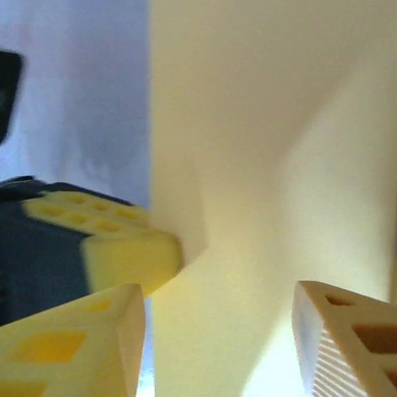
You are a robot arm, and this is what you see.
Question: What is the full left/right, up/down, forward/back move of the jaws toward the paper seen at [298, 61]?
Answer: Move the gripper 2.5cm to the right, 4.4cm up and 5.6cm forward.

